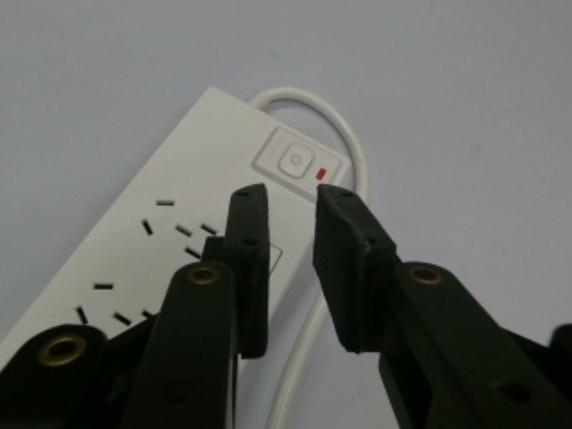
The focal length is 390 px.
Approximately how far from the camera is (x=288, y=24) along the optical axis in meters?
0.261

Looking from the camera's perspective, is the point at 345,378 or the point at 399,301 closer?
the point at 399,301

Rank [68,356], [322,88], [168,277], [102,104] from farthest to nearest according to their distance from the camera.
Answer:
1. [322,88]
2. [102,104]
3. [168,277]
4. [68,356]

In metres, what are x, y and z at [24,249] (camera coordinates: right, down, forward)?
(-0.125, 0.017, 0.177)

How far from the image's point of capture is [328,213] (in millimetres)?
99

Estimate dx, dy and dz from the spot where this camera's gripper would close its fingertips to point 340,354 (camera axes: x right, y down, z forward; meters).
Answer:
(0.022, 0.064, 0.072)

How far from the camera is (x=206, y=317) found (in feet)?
0.208

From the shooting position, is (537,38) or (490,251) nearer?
(490,251)

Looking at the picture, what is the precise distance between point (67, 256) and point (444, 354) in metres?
0.177

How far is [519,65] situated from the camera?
28.2 centimetres

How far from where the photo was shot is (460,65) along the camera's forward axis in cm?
27.2

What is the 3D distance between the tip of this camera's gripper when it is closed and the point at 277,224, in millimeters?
67

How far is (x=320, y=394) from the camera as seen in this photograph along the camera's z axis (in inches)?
6.92

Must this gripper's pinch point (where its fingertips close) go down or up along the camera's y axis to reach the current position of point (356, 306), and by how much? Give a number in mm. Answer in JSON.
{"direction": "down", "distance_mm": 18}

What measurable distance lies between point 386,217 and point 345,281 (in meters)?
0.136

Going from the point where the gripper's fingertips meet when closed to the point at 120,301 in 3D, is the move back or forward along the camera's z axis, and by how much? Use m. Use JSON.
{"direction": "forward", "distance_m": 0.041}

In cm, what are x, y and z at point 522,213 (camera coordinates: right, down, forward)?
(13.7, -0.1, 23.2)

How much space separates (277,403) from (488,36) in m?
0.288

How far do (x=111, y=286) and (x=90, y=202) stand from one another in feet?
0.189

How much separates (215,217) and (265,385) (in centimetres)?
7.9

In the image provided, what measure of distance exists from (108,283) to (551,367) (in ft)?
0.482

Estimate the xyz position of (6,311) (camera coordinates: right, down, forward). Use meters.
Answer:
(-0.125, 0.044, 0.165)

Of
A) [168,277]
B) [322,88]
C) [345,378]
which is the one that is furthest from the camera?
[322,88]

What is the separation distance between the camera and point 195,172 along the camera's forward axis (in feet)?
0.595

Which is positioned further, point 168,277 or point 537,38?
point 537,38

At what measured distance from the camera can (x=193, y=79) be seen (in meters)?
0.231

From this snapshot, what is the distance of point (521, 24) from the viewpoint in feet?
0.984
